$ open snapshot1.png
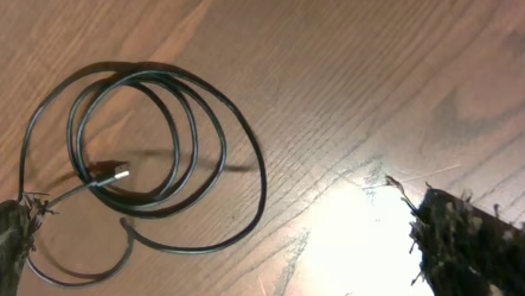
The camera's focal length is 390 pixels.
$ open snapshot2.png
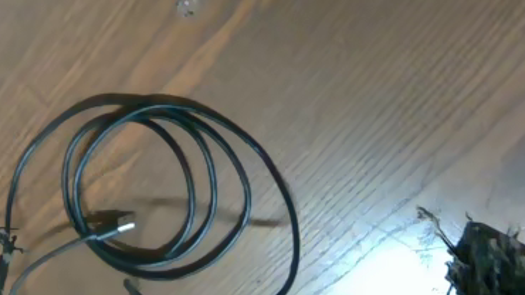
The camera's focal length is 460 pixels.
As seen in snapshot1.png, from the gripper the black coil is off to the left.
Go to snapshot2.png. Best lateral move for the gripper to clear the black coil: right.
